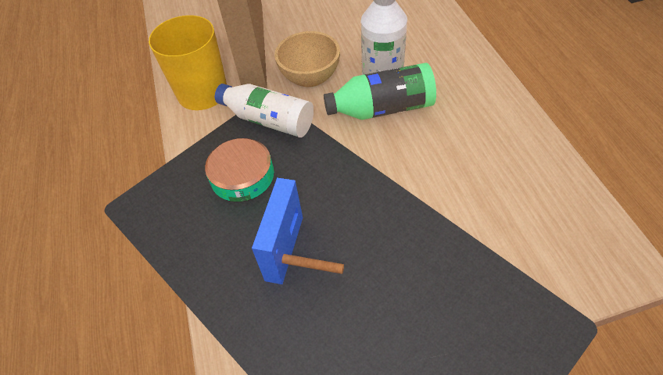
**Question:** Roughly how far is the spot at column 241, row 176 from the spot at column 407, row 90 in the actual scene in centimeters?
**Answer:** 25

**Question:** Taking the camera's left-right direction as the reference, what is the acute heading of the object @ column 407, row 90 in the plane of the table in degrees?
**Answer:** 12

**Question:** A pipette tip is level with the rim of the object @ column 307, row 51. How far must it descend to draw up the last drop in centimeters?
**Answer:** 5

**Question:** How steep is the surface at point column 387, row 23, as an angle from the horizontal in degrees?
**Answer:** 57

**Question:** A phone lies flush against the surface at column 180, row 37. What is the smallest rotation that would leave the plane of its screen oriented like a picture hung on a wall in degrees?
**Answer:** 3

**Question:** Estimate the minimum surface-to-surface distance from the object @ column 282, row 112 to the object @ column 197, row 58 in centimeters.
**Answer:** 1

